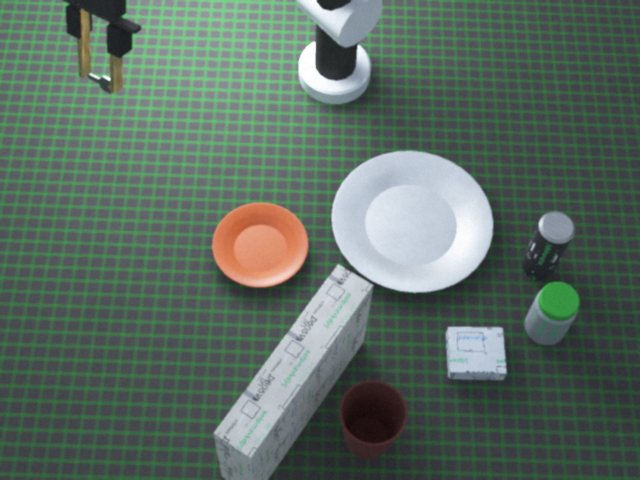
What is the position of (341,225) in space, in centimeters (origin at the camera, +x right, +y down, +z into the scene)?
(3.4, -2.3, 164.4)

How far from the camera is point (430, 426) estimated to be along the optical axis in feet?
4.964

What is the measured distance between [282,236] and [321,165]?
14.8 cm

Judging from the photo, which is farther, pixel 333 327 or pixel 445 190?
pixel 445 190

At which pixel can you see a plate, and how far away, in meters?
[412,221], 1.666 meters

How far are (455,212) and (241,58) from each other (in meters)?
0.464

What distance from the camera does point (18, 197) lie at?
1670mm

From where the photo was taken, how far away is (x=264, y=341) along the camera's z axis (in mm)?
1567

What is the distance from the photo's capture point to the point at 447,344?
1562 millimetres

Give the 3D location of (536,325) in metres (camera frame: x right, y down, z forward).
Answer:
(0.317, 0.125, 1.536)

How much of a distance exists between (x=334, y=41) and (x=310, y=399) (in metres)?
0.582

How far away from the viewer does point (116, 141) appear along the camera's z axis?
5.659ft

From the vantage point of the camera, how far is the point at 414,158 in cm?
170.5

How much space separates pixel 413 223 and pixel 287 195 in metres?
0.207

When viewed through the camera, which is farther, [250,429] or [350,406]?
[350,406]

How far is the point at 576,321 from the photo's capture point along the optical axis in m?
1.598

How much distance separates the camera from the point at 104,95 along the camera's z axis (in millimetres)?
1767

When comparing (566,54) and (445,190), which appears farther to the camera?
(566,54)
